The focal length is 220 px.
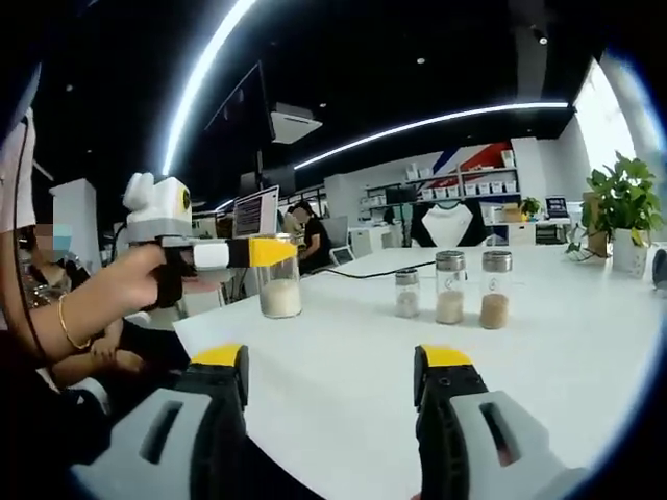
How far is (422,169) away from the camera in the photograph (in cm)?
487.8

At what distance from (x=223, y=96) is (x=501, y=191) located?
17.100ft

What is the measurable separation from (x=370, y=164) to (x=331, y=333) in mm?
5606

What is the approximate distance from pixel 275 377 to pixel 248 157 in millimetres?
738

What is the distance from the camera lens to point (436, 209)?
1225 millimetres

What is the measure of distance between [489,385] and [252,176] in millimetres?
2293

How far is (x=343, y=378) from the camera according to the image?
0.804ft

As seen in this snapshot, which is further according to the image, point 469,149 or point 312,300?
point 469,149

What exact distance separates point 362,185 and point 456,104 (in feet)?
11.114

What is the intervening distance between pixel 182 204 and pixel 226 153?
2.661ft

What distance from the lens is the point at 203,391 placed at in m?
0.062

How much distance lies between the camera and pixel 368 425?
16.1 centimetres

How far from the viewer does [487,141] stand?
3.580m

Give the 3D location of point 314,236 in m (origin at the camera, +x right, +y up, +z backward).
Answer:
(-0.176, 0.130, -2.341)

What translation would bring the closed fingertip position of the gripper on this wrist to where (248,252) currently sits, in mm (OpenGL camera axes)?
(-83, 52, -56)

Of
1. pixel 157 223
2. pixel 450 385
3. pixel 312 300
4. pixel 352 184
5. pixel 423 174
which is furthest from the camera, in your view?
pixel 352 184

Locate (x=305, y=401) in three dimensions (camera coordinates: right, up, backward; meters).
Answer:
(-0.029, -0.176, -0.208)

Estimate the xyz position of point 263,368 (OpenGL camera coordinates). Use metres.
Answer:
(-0.099, -0.175, -0.278)

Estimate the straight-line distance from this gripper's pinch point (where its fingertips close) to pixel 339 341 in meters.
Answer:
0.239

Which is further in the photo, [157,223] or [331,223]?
[331,223]

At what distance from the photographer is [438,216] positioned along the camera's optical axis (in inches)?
47.38

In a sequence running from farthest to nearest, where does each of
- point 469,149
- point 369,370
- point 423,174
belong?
point 423,174 > point 469,149 > point 369,370

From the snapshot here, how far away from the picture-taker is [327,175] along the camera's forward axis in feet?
18.635

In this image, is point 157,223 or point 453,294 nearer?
point 157,223

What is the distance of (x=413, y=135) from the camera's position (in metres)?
4.389

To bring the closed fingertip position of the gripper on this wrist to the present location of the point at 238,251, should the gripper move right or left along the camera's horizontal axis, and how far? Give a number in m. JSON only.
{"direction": "left", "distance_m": 0.092}

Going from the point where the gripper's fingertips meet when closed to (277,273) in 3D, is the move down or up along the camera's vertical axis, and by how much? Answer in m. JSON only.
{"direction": "up", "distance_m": 0.032}
